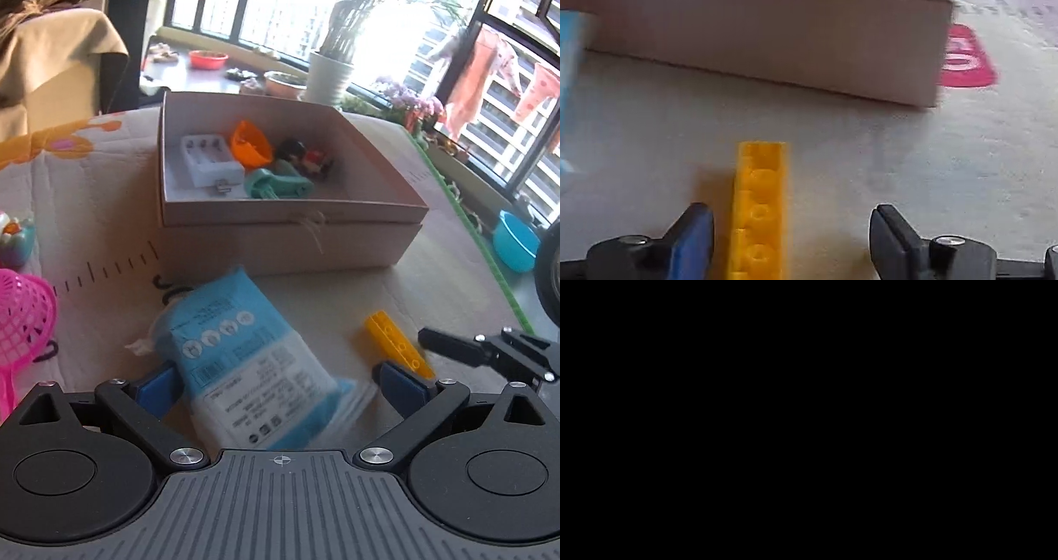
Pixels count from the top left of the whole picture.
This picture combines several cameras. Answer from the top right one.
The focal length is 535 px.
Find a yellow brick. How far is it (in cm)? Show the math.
Location: (759, 228)
Edge pixels: (729, 226), (787, 226)
Apparent size = 787 - 729 = 58 px
Real size ≈ 1.6 cm
Depth = focal length * real size / apparent size = 535 * 1.6 / 58 = 14.8 cm
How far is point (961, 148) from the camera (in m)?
0.198
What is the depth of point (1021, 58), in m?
0.248
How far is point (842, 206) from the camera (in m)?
0.177
